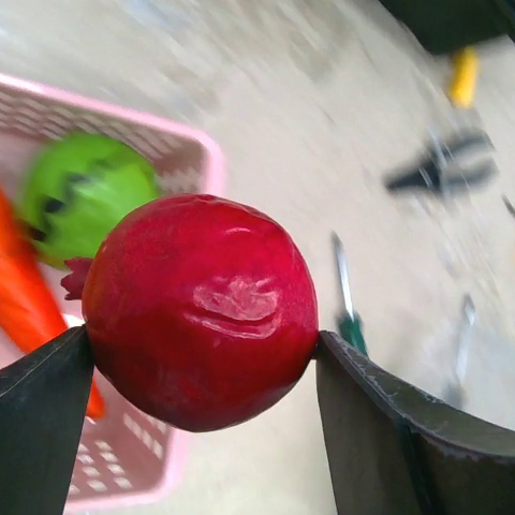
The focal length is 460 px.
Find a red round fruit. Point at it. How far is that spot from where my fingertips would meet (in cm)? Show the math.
Where the fingertips would meet: at (205, 336), depth: about 14.8 cm
Red round fruit: at (201, 297), depth: about 11.5 cm
Forward = object depth - fingertip depth = 11.5 - 14.8 = -3.3 cm
Right of the fingertips: about 0.1 cm
Down from the fingertips: about -1.5 cm
Straight-line distance = sqrt(forward^2 + right^2 + down^2) = sqrt((-3.3)^2 + 0.1^2 + (-1.5)^2) = 3.6 cm
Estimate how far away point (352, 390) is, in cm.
10.3
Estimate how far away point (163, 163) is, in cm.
29.2
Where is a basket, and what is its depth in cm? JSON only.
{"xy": [5, 113], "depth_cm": 24.8}
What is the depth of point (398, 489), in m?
0.08
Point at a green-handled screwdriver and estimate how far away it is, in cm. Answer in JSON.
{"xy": [350, 321], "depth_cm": 42.2}
